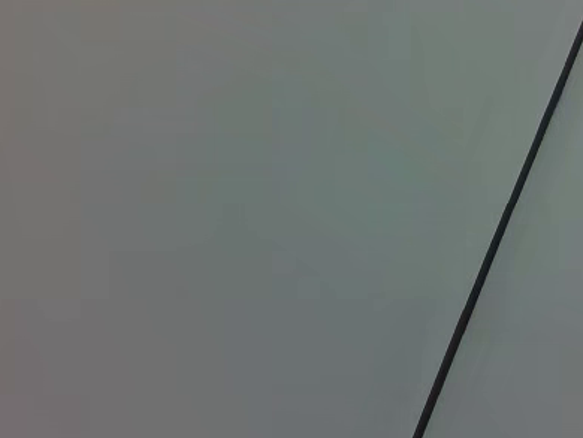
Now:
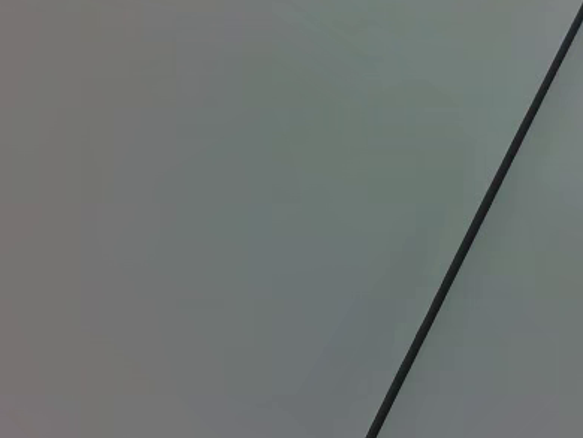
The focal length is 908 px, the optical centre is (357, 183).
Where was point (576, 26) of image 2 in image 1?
[532, 154]
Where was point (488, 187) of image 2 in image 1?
[460, 315]
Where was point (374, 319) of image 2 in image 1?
out of view
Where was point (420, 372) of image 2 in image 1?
out of view
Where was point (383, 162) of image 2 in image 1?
[358, 298]
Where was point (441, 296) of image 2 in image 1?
[423, 428]
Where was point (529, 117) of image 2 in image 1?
[495, 244]
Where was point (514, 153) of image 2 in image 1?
[484, 280]
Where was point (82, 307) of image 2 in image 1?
out of view
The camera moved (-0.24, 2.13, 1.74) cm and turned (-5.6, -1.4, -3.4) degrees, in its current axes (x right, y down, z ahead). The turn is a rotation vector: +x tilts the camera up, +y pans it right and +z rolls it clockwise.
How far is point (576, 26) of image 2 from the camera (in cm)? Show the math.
In image 1: (532, 154)
Lens distortion: small
Corrected for the turn = (532, 154) rotated by (5.6, 1.4, 3.4) degrees = (561, 76)
Parallax in y = 76 − 26 = 50 px
Pixels from centre = 76 − 183 = -107 px
Depth = (focal length × move down − pixels from centre × move ahead) ÷ parallax = (908 × 2.13 − (-107) × 1.74) ÷ 50 = (1934.04 − (-186.18)) ÷ 50 = 2120.22 ÷ 50 = 42.4 cm
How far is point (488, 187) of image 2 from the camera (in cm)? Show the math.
In image 1: (460, 315)
Lens distortion: small
Corrected for the turn = (460, 315) rotated by (5.6, 1.4, 3.4) degrees = (476, 232)
Parallax in y = 232 − 187 = 45 px
Pixels from centre = 232 − 183 = 49 px
Depth = (focal length × move down − pixels from centre × move ahead) ÷ parallax = (908 × 2.13 − 49 × 1.74) ÷ 45 = (1934.04 − 85.26) ÷ 45 = 1848.78 ÷ 45 = 41.1 cm
